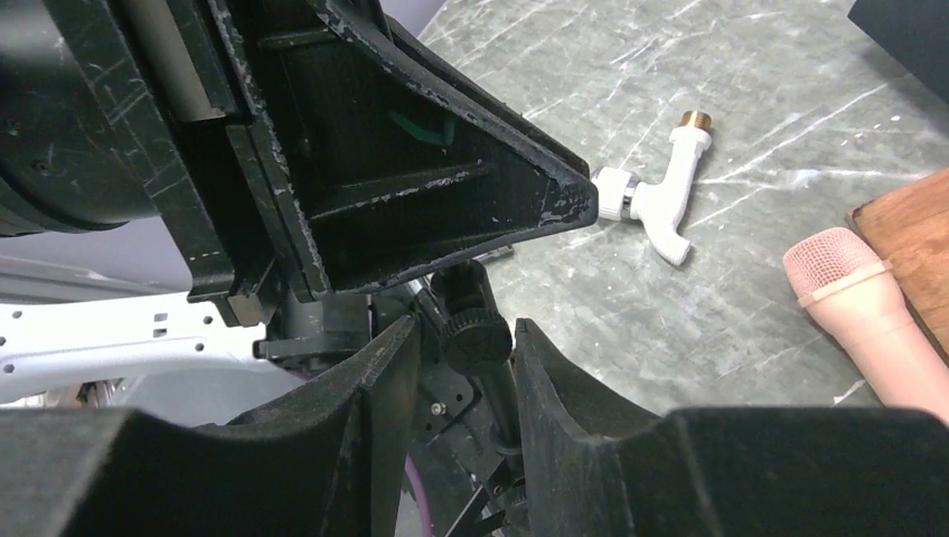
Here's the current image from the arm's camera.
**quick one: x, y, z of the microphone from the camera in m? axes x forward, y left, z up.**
(0.261, -0.197, -0.010)

